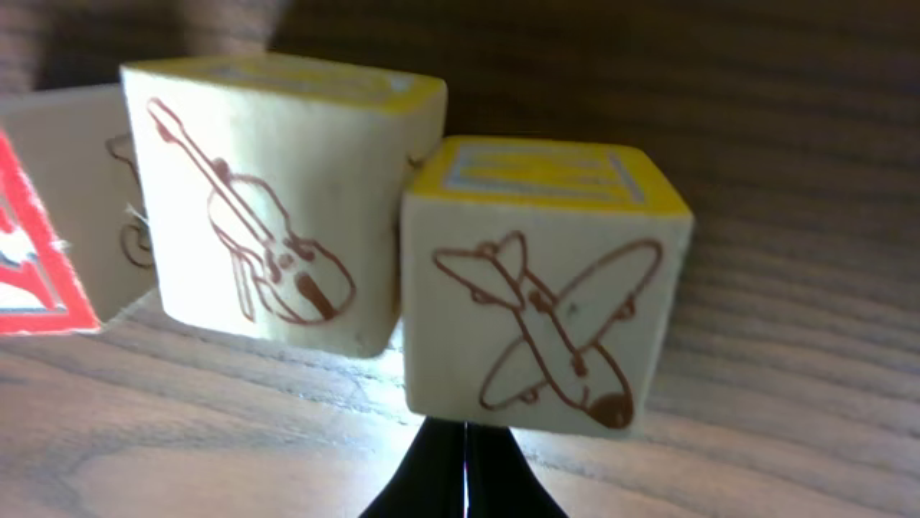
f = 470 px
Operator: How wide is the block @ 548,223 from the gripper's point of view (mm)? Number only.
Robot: 29
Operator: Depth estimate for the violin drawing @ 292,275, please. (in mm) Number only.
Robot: 54
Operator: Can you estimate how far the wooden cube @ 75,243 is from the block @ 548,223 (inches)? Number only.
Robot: 2.3
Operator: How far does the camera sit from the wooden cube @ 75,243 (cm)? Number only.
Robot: 5.9
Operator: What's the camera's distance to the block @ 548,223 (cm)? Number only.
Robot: 4.7
